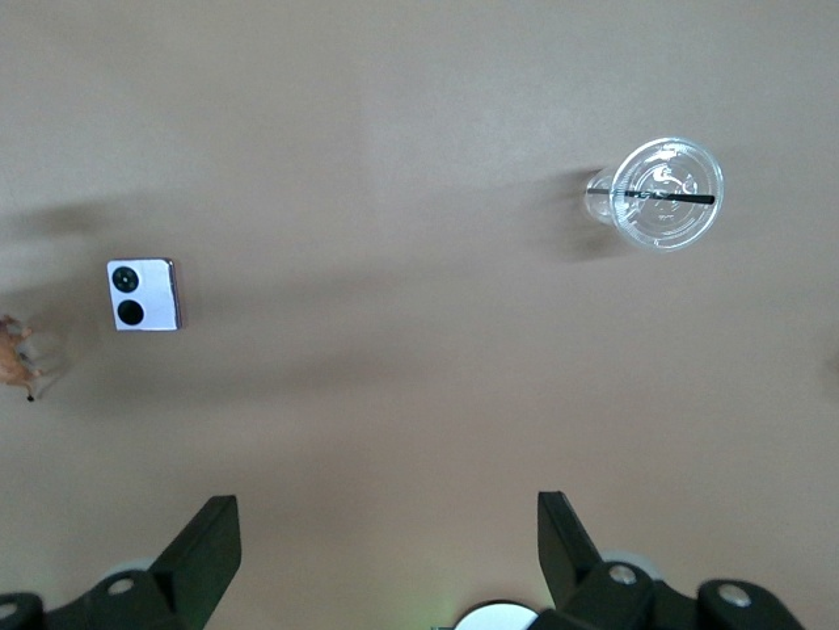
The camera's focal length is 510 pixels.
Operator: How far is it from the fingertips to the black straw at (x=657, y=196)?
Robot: Around 15.1 in to the black straw at (x=657, y=196).
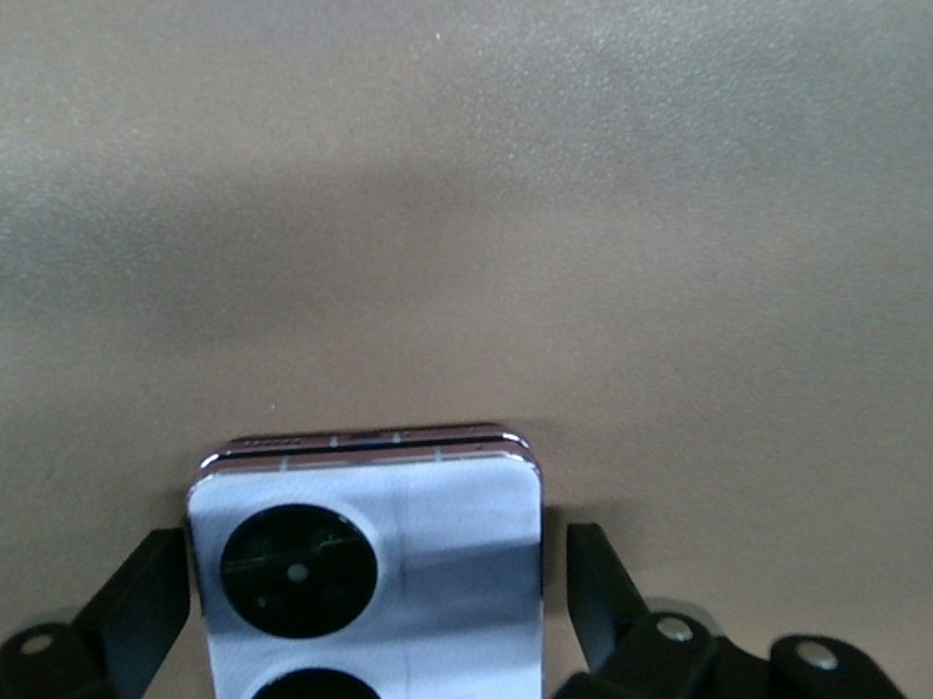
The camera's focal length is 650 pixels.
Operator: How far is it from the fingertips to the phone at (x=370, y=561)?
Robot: Around 1.4 in to the phone at (x=370, y=561).
